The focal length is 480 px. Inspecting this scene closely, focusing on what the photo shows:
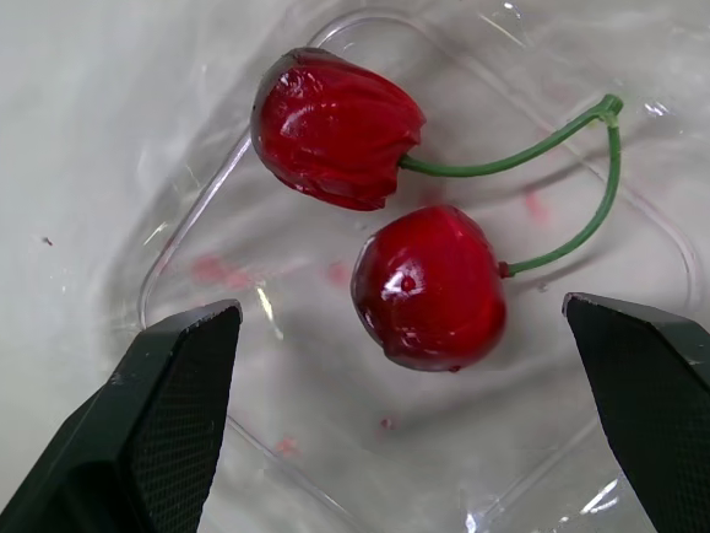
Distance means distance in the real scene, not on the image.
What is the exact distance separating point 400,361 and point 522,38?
74 mm

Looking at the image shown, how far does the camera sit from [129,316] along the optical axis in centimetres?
12.5

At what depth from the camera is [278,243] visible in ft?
0.383

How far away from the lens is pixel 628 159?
0.104 m

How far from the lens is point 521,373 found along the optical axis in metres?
0.111

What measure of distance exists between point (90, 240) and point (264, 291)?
47 mm

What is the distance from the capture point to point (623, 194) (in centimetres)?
10.5

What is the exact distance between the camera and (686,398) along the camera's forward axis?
6.5 cm

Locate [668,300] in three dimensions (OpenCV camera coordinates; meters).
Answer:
(0.070, 0.008, 0.106)

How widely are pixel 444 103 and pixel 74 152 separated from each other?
0.091 meters

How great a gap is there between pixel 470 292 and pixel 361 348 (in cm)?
3.5

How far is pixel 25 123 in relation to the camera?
121mm

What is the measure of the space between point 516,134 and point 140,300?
0.100 m

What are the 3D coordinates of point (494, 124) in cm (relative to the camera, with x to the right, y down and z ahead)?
(3.1, -3.1, 10.6)

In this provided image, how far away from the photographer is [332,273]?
115mm

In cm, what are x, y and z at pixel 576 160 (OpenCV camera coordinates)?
(4.9, -2.3, 10.5)

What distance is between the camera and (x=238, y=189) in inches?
4.55

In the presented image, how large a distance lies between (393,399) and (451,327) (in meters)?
0.033
